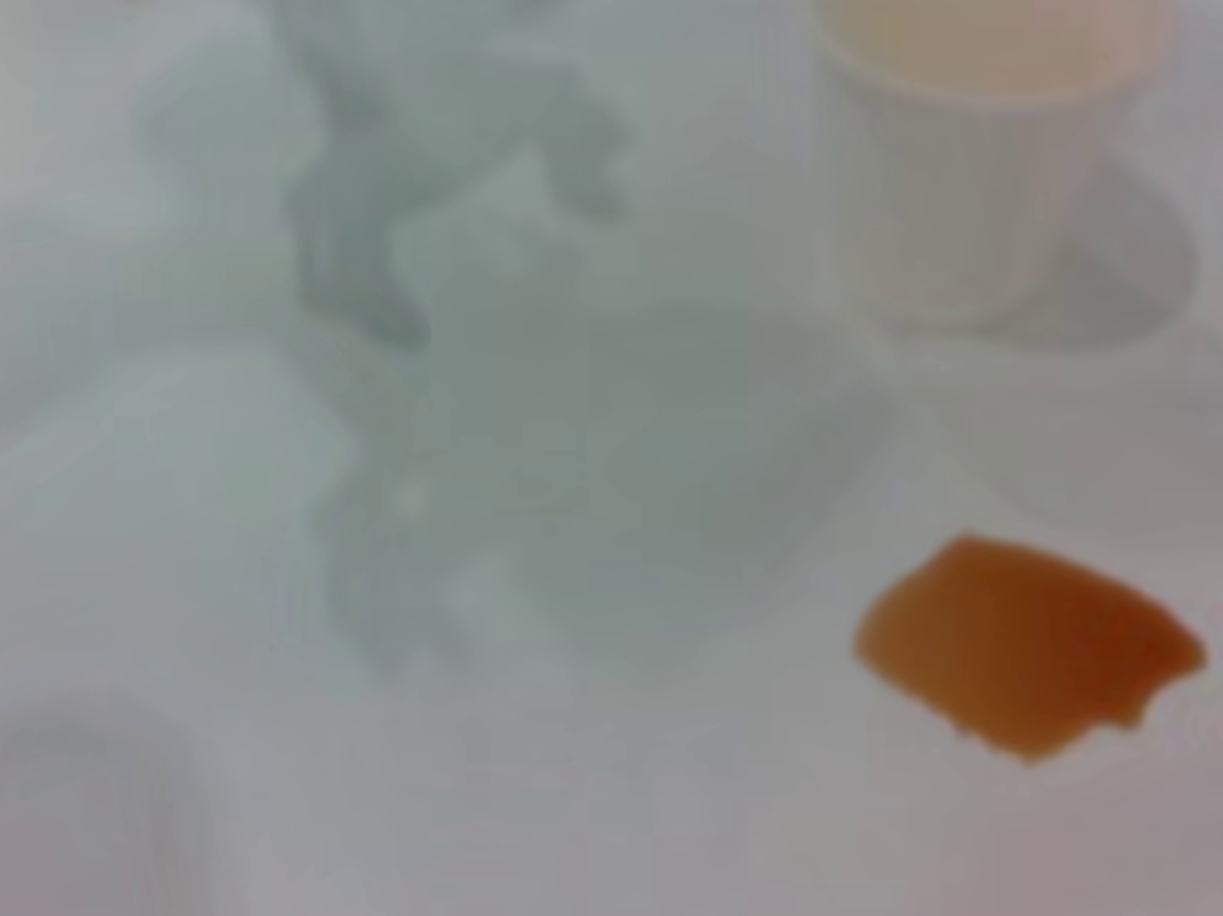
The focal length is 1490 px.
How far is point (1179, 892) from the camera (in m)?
0.295
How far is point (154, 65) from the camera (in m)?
0.477
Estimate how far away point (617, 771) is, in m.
0.320
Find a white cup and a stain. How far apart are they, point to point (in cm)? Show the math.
White cup: at (989, 23), depth ≈ 35.6 cm
Stain: at (1011, 639), depth ≈ 32.9 cm
Difference in the image plane ≈ 14.1 cm
Depth difference = 35.6 - 32.9 = 2.7 cm
Straight-line distance = √(difference in the image plane² + depth difference²) = √(14.1² + 2.7²) = 14.4 cm
